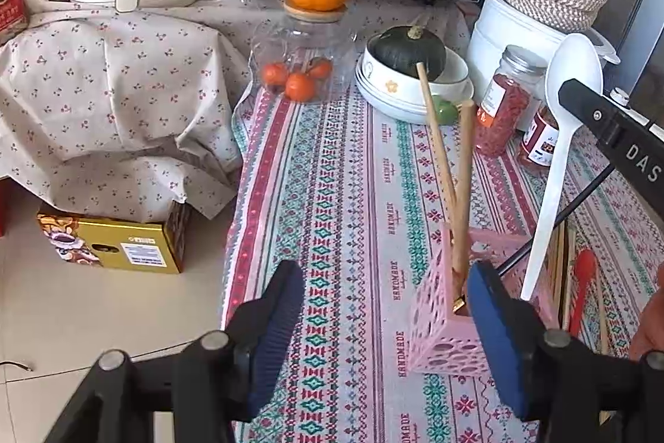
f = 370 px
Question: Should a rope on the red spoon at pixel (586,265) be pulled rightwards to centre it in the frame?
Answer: No.

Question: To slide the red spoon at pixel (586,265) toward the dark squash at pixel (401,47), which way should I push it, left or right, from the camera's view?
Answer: Left.

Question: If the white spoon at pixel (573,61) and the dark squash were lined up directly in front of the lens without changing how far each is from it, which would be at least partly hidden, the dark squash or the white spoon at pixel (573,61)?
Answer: The dark squash.

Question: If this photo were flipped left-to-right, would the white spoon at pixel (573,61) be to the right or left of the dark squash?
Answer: Left.

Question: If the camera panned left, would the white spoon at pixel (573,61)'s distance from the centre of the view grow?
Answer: Yes.

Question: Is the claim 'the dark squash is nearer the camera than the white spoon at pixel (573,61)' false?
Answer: Yes.

